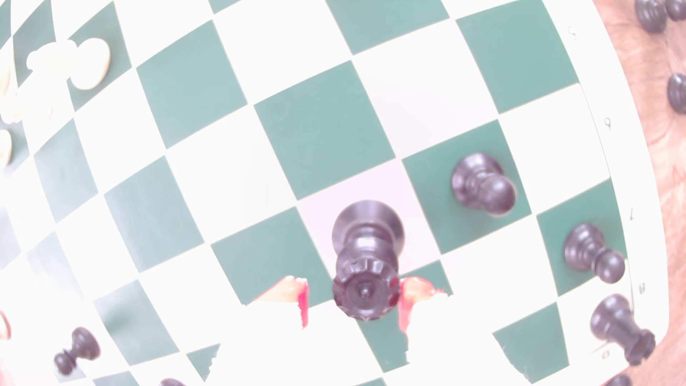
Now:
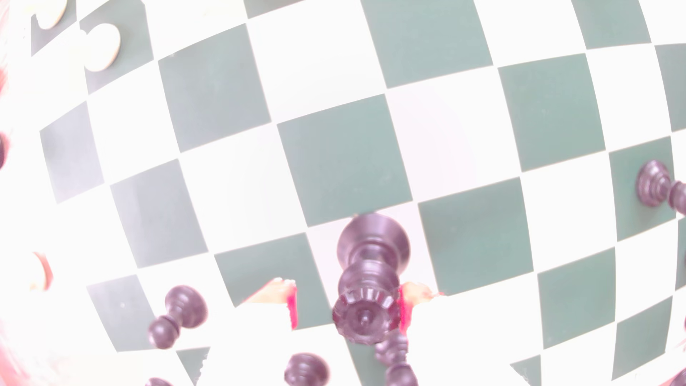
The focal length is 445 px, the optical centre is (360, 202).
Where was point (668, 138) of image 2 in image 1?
[494, 122]
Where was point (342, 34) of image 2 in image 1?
[130, 111]
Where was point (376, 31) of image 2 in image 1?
[151, 101]
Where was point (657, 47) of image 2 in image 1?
[460, 19]
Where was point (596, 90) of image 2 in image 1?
[370, 95]
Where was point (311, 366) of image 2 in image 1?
out of view
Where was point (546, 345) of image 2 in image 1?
[386, 369]
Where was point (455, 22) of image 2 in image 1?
[210, 74]
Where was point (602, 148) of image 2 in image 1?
[391, 156]
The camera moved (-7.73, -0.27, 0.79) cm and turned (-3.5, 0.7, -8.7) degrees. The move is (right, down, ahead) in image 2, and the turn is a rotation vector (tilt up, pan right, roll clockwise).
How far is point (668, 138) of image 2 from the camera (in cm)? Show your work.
Match in image 1: (494, 122)
Lens distortion: too large to triangulate
Depth ≈ 13.4 cm
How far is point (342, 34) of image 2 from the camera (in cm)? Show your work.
Match in image 1: (130, 111)
Lens distortion: too large to triangulate
Depth ≈ 13.3 cm
